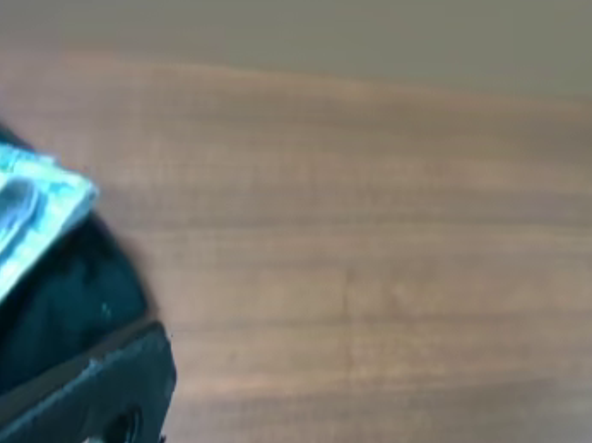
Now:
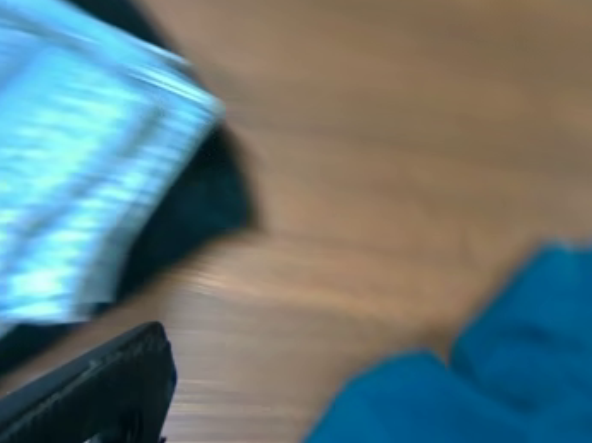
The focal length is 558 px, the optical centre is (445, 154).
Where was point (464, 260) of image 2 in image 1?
[398, 318]
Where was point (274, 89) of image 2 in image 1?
[167, 193]
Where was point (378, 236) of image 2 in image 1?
[299, 311]
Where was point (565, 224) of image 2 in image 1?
[496, 267]
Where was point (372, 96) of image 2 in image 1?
[273, 185]
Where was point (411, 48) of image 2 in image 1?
[307, 141]
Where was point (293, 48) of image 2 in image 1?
[185, 156]
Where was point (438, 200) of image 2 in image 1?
[359, 266]
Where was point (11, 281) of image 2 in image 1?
out of view
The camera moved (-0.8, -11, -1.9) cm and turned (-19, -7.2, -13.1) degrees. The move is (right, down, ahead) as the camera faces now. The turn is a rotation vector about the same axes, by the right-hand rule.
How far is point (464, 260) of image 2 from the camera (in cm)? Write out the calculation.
In image 1: (398, 318)
Lens distortion: small
Without the rotation = (398, 318) rotated by (19, 7.2, 13.1) degrees = (455, 123)
Shift in y = 123 - 260 = -137 px
Pixels from centre = 123 - 154 = -31 px
Depth = (focal length * move down - pixels from centre * move ahead) / shift = (558 * (-11) - (-31) * (-1.9)) / (-137) = (-6138 - 58.9) / (-137) = -6196.9 / (-137) = 45.2 cm
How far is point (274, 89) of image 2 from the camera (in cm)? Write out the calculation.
In image 1: (167, 193)
Lens distortion: small
Without the rotation = (167, 193) rotated by (19, 7.2, 13.1) degrees = (258, -48)
Shift in y = -48 - 89 = -137 px
Pixels from centre = -48 - 154 = -202 px
Depth = (focal length * move down - pixels from centre * move ahead) / shift = (558 * (-11) - (-202) * (-1.9)) / (-137) = (-6138 - 383.8) / (-137) = -6521.8 / (-137) = 47.6 cm
